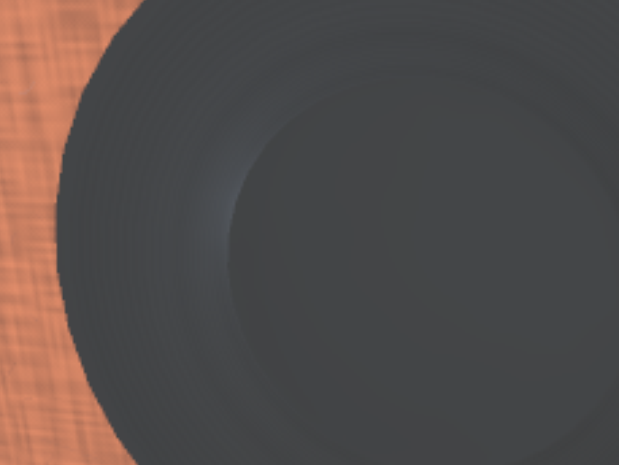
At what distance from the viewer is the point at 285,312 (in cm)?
22.8

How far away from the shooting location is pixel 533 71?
19.0 centimetres

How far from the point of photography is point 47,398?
0.26 meters

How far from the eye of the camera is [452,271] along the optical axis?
0.694 feet

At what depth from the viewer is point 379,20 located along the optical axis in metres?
0.20

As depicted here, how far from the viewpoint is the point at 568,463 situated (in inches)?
8.34

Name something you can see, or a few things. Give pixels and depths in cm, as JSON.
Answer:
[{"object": "plate", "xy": [436, 266], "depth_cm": 21.2}]
